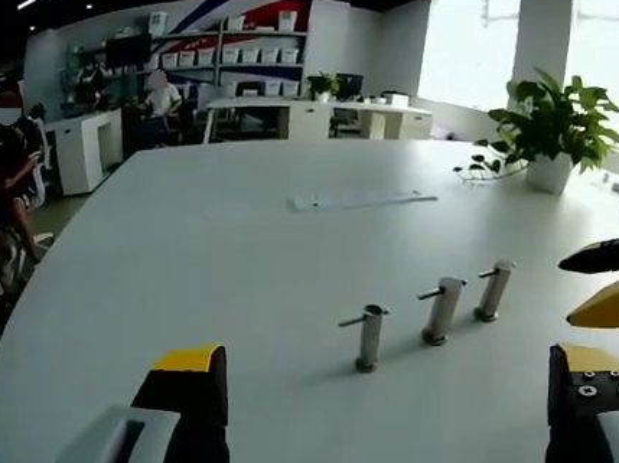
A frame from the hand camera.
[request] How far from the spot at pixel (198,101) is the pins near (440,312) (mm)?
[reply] Best guess: 5221 mm.
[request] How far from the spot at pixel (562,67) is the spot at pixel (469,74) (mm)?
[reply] Best guess: 1396 mm.
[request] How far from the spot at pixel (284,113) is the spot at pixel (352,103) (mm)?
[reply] Best guess: 855 mm.
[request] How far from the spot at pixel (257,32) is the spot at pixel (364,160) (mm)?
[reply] Best guess: 4917 mm.
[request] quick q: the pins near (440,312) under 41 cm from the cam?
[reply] yep
